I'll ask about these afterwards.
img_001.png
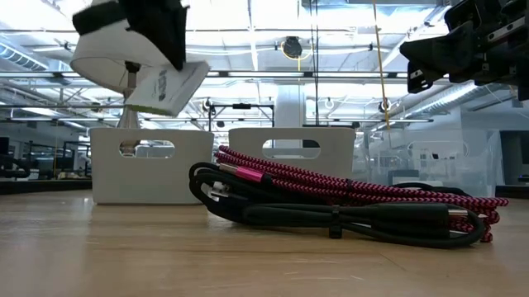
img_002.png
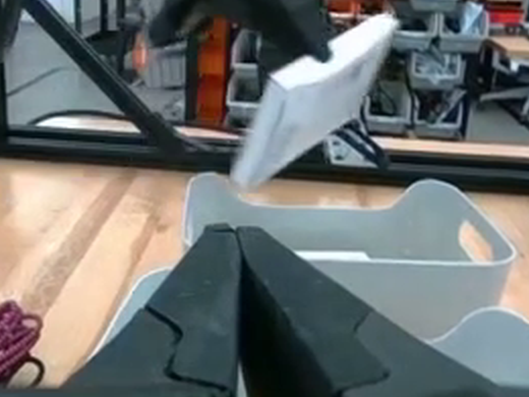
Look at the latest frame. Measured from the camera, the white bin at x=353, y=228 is 0.504 m away.
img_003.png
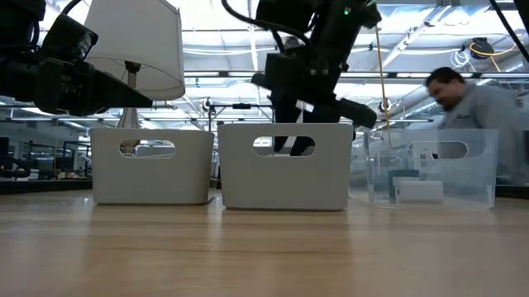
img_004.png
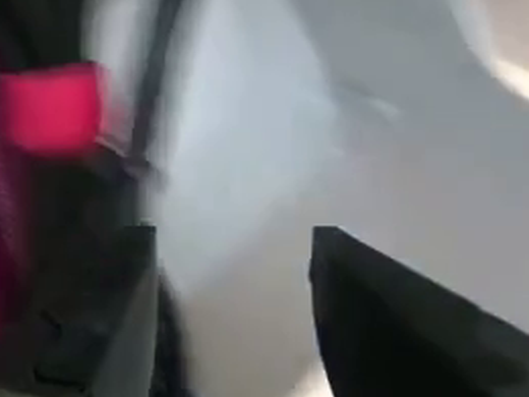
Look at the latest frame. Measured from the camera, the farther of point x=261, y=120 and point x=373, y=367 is point x=261, y=120.
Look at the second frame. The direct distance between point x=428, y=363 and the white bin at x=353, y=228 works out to 0.440 m.
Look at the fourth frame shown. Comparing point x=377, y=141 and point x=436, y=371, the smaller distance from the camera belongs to point x=436, y=371.
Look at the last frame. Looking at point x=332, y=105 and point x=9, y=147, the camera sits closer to point x=9, y=147.
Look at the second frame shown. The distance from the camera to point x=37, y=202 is 0.621 m.
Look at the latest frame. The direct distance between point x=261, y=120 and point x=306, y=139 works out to 0.016 m.
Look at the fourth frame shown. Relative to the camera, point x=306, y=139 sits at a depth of 0.192 m.
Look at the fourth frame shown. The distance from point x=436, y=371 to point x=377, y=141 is 0.125 m.
